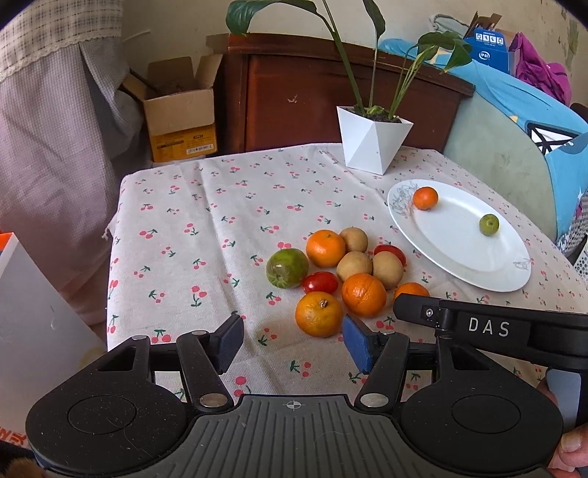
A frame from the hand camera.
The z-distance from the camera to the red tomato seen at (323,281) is 20 cm.
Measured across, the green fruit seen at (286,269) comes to 3 cm.
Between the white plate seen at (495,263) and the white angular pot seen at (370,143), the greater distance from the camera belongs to the white angular pot.
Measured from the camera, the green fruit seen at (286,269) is 19 cm away.
